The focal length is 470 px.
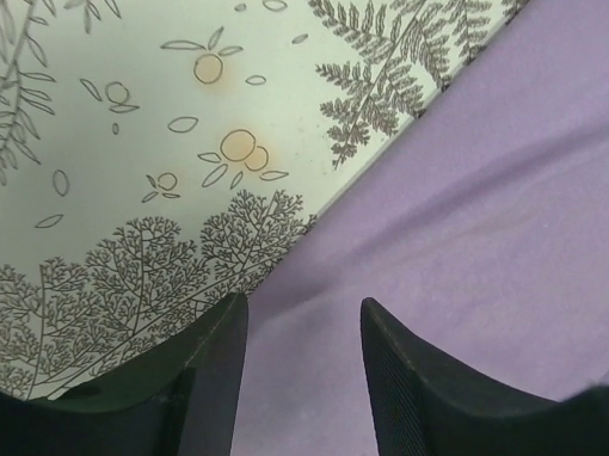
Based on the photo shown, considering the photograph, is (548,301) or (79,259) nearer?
(79,259)

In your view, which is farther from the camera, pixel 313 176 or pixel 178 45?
pixel 313 176

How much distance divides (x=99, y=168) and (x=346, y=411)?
14.4 centimetres

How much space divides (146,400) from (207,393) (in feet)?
0.09

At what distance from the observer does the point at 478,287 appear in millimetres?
208

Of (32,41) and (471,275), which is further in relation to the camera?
(471,275)

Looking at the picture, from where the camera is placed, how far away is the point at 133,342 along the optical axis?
0.16 m

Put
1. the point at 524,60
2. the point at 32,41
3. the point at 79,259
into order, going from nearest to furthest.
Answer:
the point at 32,41 → the point at 79,259 → the point at 524,60

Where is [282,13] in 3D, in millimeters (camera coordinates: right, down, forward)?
(-6, -63, 139)

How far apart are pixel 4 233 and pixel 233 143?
0.232 ft

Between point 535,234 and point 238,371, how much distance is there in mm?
150

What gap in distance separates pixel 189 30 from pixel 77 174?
0.169ft

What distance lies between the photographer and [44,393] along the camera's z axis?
15.3cm

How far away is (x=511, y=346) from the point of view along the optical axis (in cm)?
23.2

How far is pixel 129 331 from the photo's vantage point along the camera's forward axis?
156mm

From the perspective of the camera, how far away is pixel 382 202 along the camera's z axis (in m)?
0.17

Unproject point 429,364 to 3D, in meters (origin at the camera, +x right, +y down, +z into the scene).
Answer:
(0.024, 0.026, 0.088)

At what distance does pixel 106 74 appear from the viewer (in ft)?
0.42

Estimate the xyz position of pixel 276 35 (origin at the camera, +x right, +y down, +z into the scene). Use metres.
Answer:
(-0.008, -0.057, 0.141)

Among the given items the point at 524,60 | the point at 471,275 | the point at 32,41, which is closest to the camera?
the point at 32,41

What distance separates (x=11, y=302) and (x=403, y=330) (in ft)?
0.38

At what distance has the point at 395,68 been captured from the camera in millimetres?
158

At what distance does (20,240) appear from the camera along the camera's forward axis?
13.4 cm
